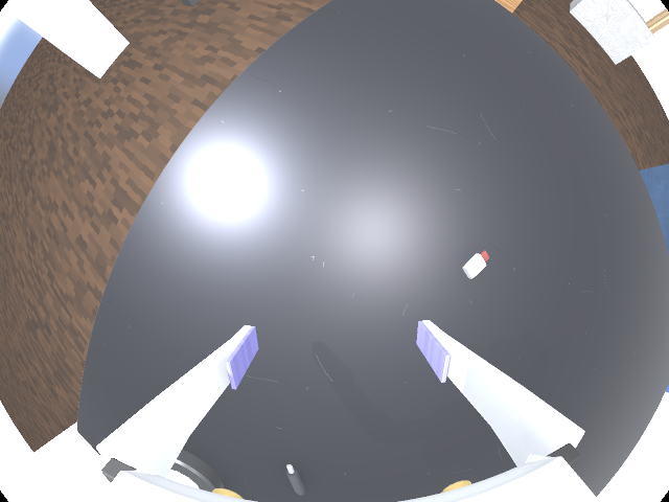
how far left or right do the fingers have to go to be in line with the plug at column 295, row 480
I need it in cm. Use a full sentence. The horizontal offset in the image from the tool tip to the plug at column 295, row 480 is 3.9 cm to the left.
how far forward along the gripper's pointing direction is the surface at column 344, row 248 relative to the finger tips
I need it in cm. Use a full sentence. Ignoring sideways offset, the surface at column 344, row 248 is ahead of the fingertips along the approach axis by 6.3 cm.
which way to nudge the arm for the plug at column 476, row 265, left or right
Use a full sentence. From the hand's current position, the plug at column 476, row 265 is to the right.
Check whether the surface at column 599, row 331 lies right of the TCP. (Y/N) Y.
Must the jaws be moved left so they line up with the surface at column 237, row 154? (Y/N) Y.
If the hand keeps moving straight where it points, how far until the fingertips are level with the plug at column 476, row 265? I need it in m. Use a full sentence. In the gripper's forward direction, the gap from the tips to the plug at column 476, row 265 measures 0.057 m.
